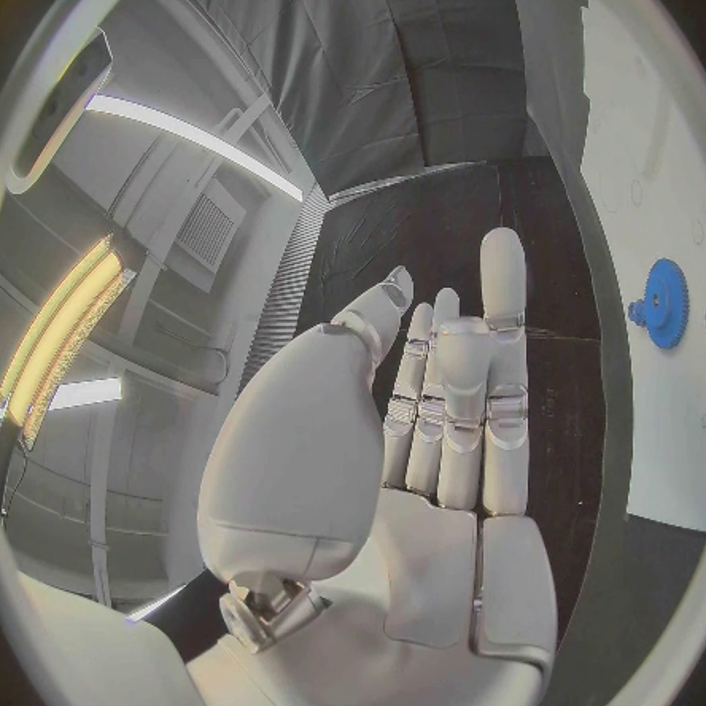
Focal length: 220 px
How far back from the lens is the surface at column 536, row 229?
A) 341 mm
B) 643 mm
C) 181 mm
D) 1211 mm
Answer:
B)
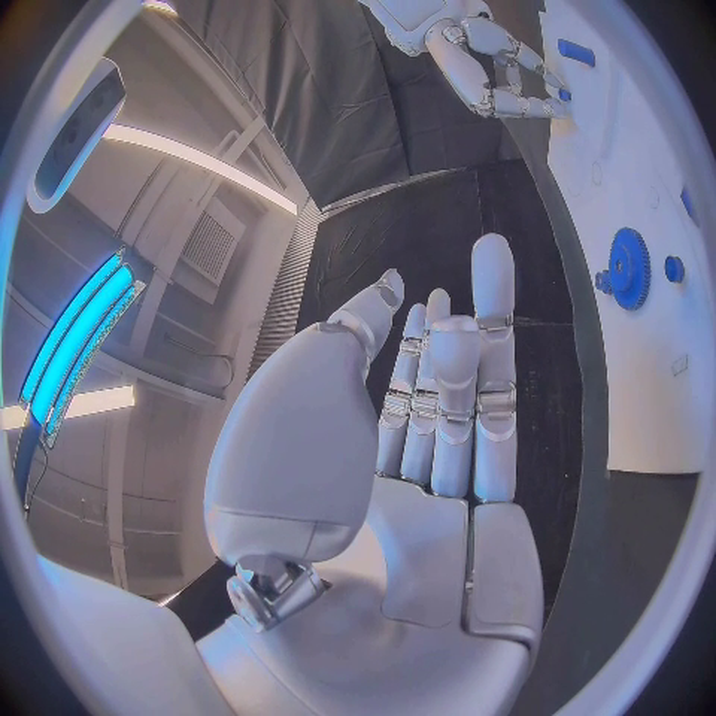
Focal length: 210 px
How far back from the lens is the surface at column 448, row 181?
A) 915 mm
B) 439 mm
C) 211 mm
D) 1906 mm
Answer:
A)
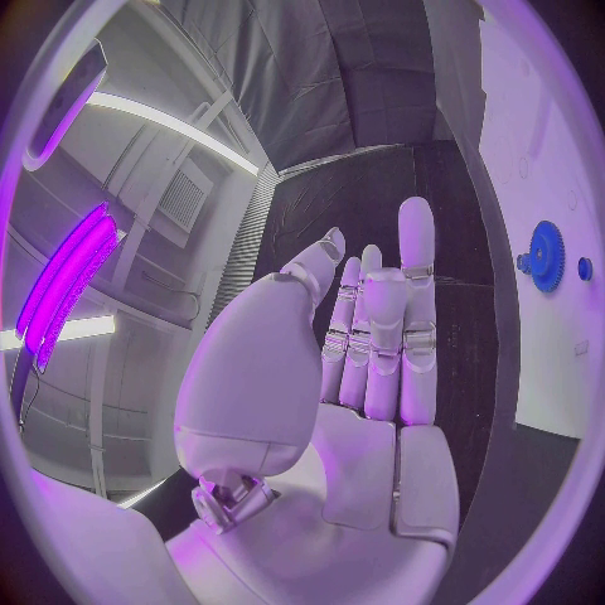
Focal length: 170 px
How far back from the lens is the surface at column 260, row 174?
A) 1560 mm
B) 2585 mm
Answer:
A)
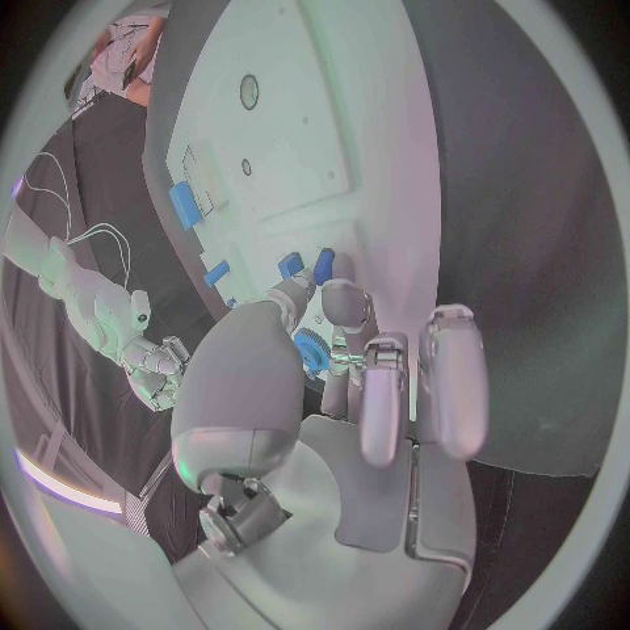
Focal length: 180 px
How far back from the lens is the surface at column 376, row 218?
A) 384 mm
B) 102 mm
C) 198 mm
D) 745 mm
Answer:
B)
